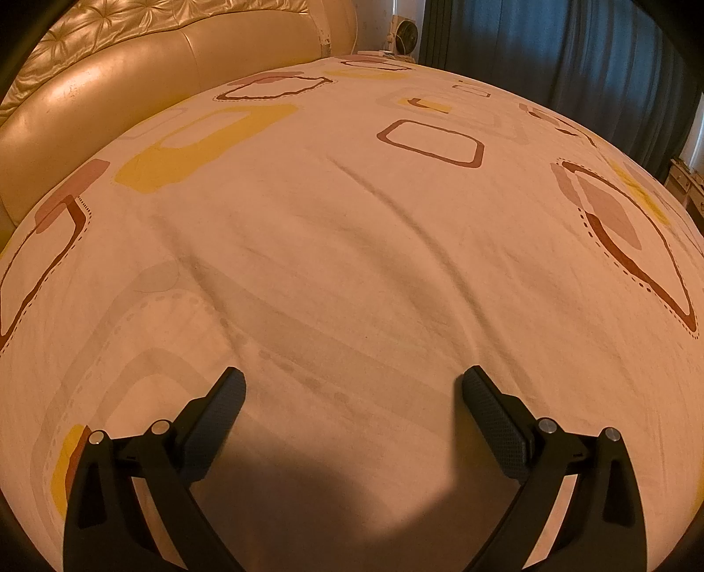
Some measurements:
**Estimate how far point column 494, row 302 lies from point column 374, row 507 in the physical scene. Roughly is fine.**
11 centimeters

**Along the viewing direction, how far away is point column 386, row 123? Roughly is fine.**
27 centimeters

**Roughly how far is point column 534, row 258 from point column 271, row 324 in the actual scene? Roughly is fine.**
15 centimeters

**At what distance from the camera does point column 534, row 258 appear? Roughly is fine.**
14 centimeters

**Say the depth of point column 484, row 105. Roughly is fine.**
41 centimeters

**For this image, determine the depth of point column 271, row 324. Roughly is fine.**
11 centimeters

